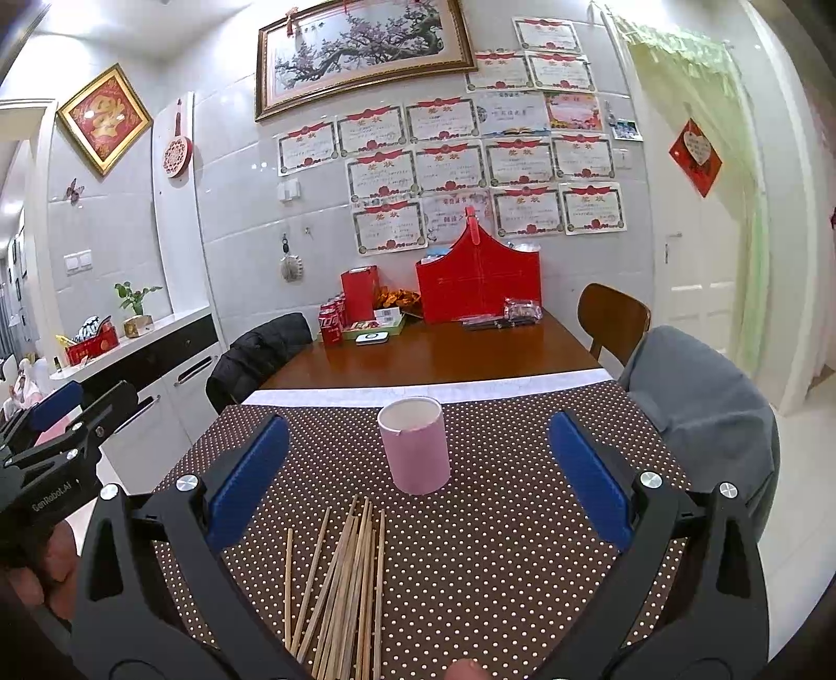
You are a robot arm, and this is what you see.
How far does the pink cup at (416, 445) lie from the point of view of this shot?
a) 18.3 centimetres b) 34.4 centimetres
b
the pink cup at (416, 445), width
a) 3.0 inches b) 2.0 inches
a
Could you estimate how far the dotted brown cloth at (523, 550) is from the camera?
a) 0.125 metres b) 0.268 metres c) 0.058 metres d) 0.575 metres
b
